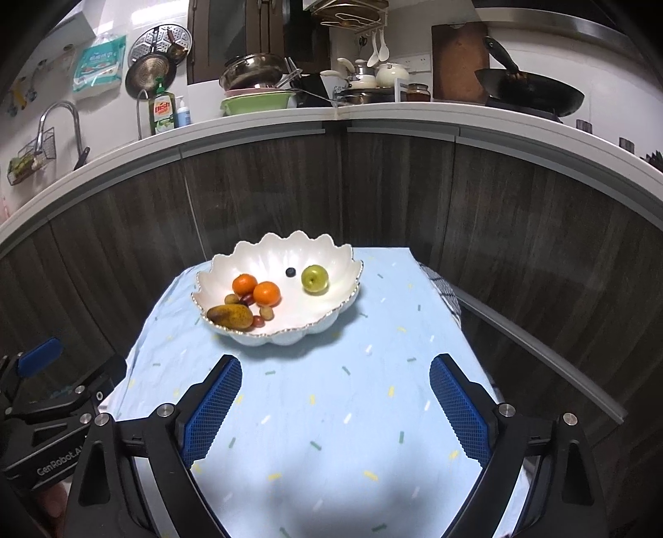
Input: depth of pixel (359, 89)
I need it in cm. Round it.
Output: Roughly 93 cm from the viewpoint.
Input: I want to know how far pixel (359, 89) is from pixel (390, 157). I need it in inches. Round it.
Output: Close to 28 in.
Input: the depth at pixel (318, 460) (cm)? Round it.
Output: Roughly 22 cm from the viewpoint.
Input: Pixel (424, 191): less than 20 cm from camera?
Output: no
